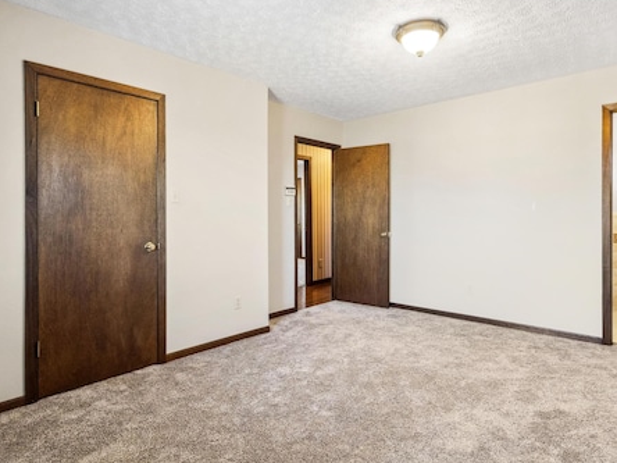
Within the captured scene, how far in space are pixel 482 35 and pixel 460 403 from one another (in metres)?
2.60

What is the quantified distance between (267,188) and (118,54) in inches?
72.1

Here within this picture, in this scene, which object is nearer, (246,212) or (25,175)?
(25,175)

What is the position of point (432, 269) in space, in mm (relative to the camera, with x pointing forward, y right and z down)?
(4777, 1513, 454)

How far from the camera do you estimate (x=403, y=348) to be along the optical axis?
3.58 metres

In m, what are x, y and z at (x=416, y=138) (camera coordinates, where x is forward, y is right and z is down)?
(4.92, 1.35, -1.16)

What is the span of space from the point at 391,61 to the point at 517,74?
1.29 meters

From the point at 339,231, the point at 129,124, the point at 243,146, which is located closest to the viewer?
the point at 129,124

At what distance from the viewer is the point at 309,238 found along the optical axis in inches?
266

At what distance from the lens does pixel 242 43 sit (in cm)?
314

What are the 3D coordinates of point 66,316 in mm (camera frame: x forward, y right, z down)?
(2856, -1658, 583)

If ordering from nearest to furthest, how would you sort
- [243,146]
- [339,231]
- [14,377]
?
[14,377]
[243,146]
[339,231]

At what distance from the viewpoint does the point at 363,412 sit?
2409 millimetres

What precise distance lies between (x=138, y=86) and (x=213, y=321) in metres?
2.07

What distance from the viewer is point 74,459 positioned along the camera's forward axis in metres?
2.03

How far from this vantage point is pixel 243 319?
3.96 m

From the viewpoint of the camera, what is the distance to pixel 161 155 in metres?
3.33

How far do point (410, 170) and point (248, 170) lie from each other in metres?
2.14

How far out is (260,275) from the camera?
4.12 metres

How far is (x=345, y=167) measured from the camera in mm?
5569

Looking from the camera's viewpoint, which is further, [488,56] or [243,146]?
[243,146]

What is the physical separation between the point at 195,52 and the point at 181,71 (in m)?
0.24

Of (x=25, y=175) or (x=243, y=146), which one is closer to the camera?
(x=25, y=175)
